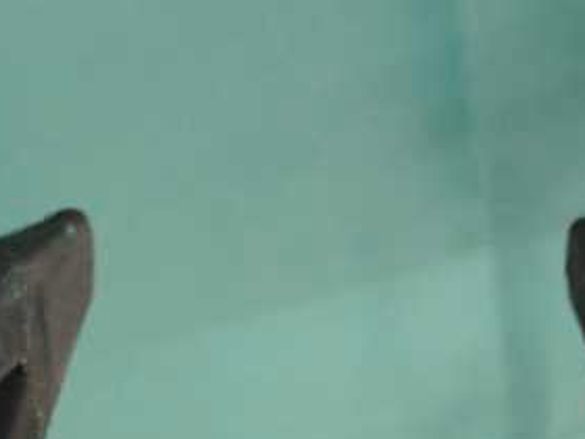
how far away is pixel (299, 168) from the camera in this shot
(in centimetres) Approximately 40.1 cm.
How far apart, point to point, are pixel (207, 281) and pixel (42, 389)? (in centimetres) Straight line: 26.0 cm.
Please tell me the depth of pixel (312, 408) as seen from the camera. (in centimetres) 43.3 cm or so.
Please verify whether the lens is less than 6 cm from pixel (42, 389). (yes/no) no
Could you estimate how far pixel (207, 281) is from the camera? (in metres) It's roughly 0.409 m from the lens.
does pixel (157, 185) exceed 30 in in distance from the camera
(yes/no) no
